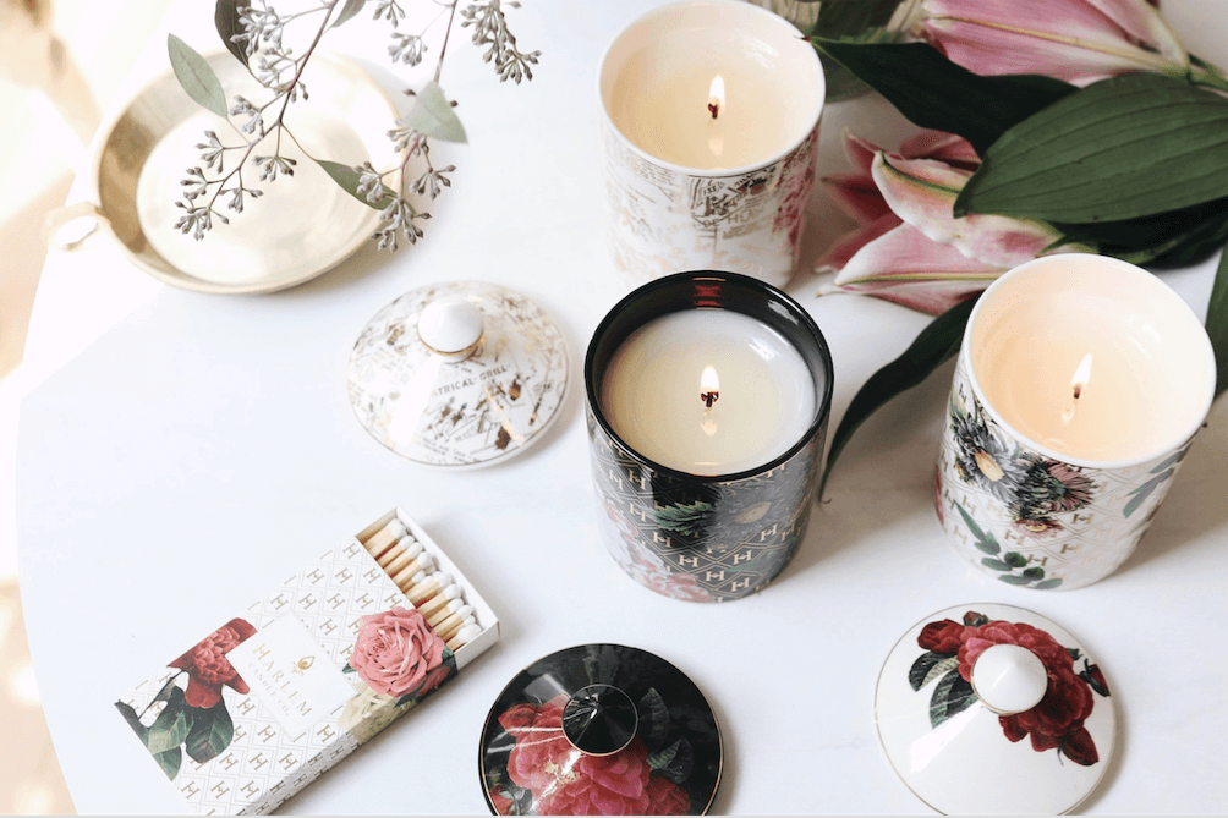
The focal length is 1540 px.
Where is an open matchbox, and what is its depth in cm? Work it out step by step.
Location: (296, 680)
Edge pixels: (164, 766), (462, 574)
Apparent size = √((462 - 164)² + (766 - 574)²) = 354 px
True size ≈ 12.8 cm
Depth = focal length × true size / apparent size = 1540 × 12.8 / 354 = 55.7 cm
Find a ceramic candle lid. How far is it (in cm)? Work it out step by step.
Location: (601, 739)
Edge pixels: (483, 739), (718, 736)
Apparent size = √((718 - 483)² + (739 - 736)²) = 235 px
True size ≈ 8.3 cm
Depth = focal length × true size / apparent size = 1540 × 8.3 / 235 = 54.4 cm
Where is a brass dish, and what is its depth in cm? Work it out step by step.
Location: (267, 221)
Edge pixels: (50, 224), (392, 148)
Apparent size = √((392 - 50)² + (224 - 148)²) = 350 px
True size ≈ 15.0 cm
Depth = focal length × true size / apparent size = 1540 × 15.0 / 350 = 66.0 cm
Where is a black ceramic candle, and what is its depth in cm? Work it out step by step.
Location: (700, 497)
Edge pixels: (697, 599), (717, 273)
Apparent size = √((717 - 697)² + (599 - 273)²) = 327 px
True size ≈ 11.6 cm
Depth = focal length × true size / apparent size = 1540 × 11.6 / 327 = 54.6 cm
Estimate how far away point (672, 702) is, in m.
0.555
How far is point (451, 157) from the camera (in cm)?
69.1
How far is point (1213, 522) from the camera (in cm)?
59.7
